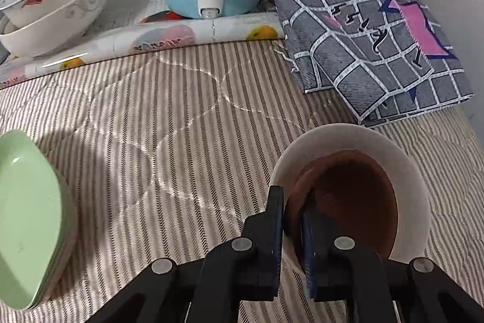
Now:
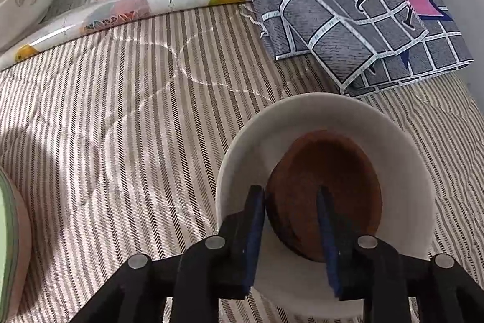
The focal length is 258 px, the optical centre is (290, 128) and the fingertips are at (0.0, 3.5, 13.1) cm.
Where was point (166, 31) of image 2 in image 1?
[209, 60]
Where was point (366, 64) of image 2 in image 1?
[380, 101]
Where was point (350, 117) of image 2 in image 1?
[366, 143]
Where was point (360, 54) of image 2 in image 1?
[375, 92]
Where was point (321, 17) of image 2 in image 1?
[345, 60]
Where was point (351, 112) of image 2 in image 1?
[367, 139]
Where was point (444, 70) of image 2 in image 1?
[446, 104]
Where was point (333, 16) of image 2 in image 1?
[355, 60]
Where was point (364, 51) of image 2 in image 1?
[378, 90]
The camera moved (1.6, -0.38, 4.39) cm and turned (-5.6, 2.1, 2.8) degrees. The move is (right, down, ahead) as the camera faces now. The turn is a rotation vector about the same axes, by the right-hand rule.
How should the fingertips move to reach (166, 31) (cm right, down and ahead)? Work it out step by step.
Match in image 1: (209, 60)
Lens distortion: too large to triangulate
Estimated depth ≈ 22.1 cm
Right of the camera ≈ -12.3 cm
Down from the camera ≈ -9.6 cm
Offset = (right, down, depth) - fingertips = (-12.3, -9.6, 22.1) - (0.0, 3.5, 13.1) = (-12.3, -13.1, 9.0) cm
If I closed now, would that point be between the fingertips? no
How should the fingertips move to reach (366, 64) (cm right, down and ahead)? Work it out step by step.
Match in image 1: (380, 101)
Lens distortion: small
Without the rotation = (380, 101) rotated by (5.6, -2.1, -2.8) degrees = (369, 71)
Disparity in y = 71 - 64 = 7 px, too small to triangulate
Estimated depth ≈ 17.7 cm
Right of the camera ≈ 5.5 cm
Down from the camera ≈ -4.6 cm
Offset = (right, down, depth) - fingertips = (5.5, -4.6, 17.7) - (0.0, 3.5, 13.1) = (5.5, -8.1, 4.6) cm
If I closed now, would that point be between the fingertips? no
